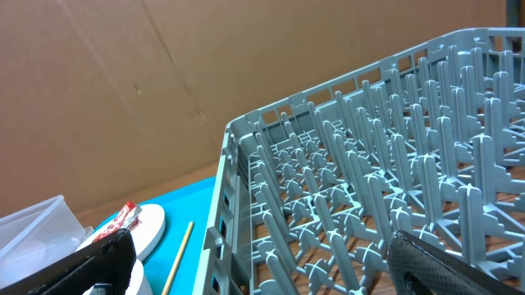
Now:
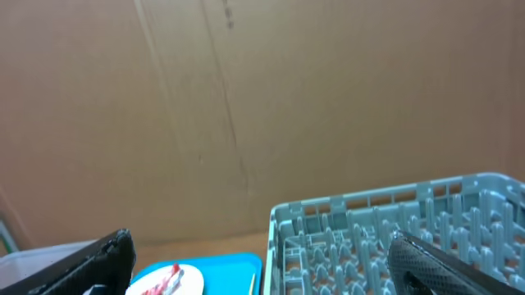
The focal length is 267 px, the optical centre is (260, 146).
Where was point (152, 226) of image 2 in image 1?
[108, 179]
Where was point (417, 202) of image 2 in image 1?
[382, 82]
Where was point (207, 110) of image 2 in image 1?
[127, 24]
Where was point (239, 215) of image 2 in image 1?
[199, 144]
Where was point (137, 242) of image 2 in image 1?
[98, 201]
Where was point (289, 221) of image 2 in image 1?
[250, 134]
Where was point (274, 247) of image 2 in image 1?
[230, 156]
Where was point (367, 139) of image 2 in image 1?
[319, 23]
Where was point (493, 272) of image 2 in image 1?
[466, 119]
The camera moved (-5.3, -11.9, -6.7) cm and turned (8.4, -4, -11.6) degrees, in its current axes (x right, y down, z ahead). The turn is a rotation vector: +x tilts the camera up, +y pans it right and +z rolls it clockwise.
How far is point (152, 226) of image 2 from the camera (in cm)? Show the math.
Match in image 1: (108, 179)
Lens distortion: small
Without the rotation = (108, 179) rotated by (-8.4, 4, 11.6) degrees = (122, 188)
Shift in y = 188 - 226 = -38 px
Pixels from centre = 188 - 146 = 42 px
Depth = (focal length × move down - pixels from centre × move ahead) / shift = (267 × (-11.9) - 42 × (-6.7)) / (-38) = (-3177.3 - (-281.4)) / (-38) = -2895.9 / (-38) = 76.2 cm
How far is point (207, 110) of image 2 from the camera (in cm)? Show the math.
Match in image 1: (127, 24)
Lens distortion: small
Without the rotation = (127, 24) rotated by (-8.4, 4, 11.6) degrees = (177, 51)
Shift in y = 51 - 110 = -59 px
Pixels from centre = 51 - 146 = -95 px
Depth = (focal length × move down - pixels from centre × move ahead) / shift = (267 × (-11.9) - (-95) × (-6.7)) / (-59) = (-3177.3 - 636.5) / (-59) = -3813.8 / (-59) = 64.6 cm
